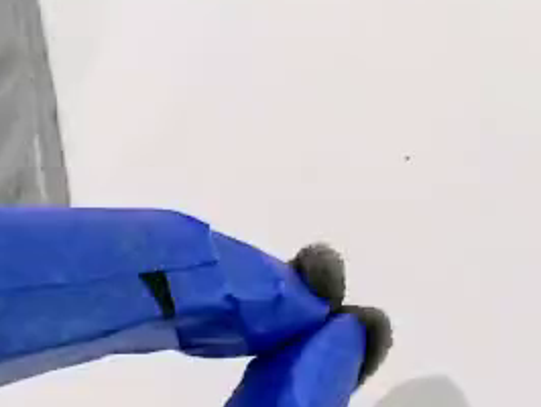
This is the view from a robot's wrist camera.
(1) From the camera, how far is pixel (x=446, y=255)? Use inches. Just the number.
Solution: 6.4
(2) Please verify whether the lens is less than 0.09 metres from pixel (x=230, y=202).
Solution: nope
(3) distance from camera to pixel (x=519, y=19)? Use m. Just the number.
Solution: 0.171
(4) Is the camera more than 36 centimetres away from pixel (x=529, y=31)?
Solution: nope
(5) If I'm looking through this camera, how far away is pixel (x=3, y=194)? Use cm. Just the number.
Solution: 28.8
